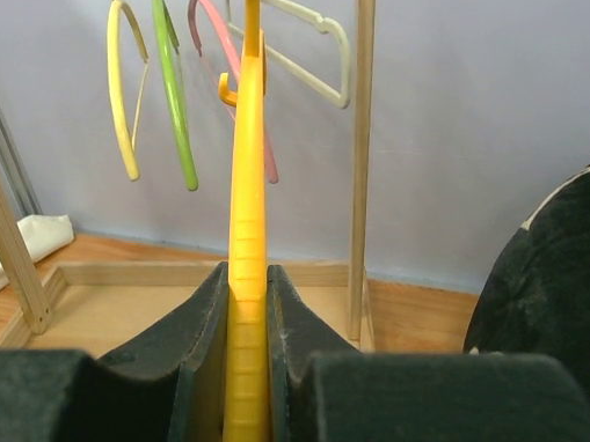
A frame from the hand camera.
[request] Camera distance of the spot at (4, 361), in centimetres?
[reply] About 3.2 centimetres.
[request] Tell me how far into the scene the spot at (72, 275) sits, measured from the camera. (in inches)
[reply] About 32.1 inches.
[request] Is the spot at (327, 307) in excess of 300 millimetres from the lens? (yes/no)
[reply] Yes.
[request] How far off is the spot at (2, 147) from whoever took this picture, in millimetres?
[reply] About 928 millimetres.
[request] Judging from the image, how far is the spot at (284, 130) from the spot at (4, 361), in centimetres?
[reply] About 74.1 centimetres.
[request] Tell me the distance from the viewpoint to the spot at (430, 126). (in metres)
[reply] About 0.687 metres.
